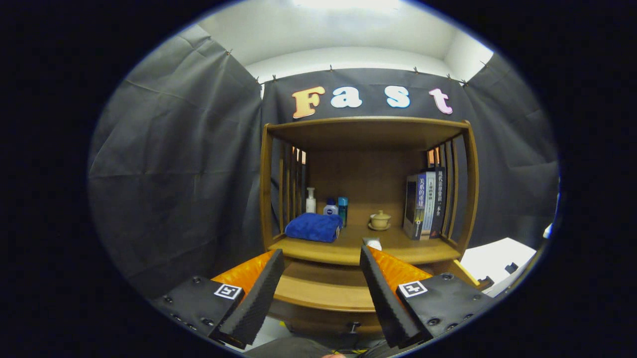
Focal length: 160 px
camera-to-pixel (357,135) distance	50 centimeters
measured depth of pixel (198,184)	57 centimeters
white pump bottle position in the image	(311,200)
